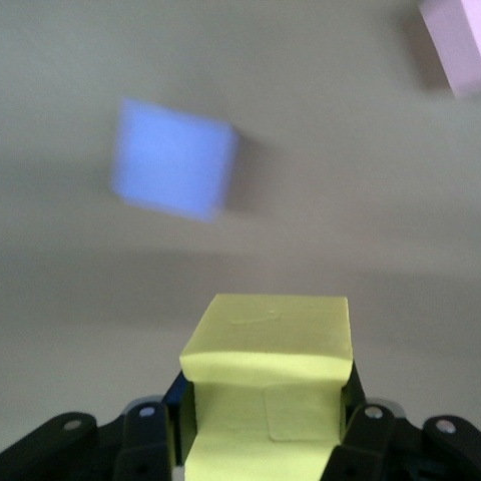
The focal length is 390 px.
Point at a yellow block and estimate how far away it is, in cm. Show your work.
Position in the image: (266, 360)
Opposite edges: (194, 387), (341, 387)
Size in the image = 341 - 194 = 147 px
Physical size ≈ 5.1 cm
Distance = focal length · physical size / size in the image = 390 · 5.1 / 147 = 13.5 cm
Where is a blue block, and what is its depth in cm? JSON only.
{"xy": [174, 155], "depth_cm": 24.4}
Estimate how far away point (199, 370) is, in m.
0.133
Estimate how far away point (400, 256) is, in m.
0.329
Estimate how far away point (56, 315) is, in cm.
33.8
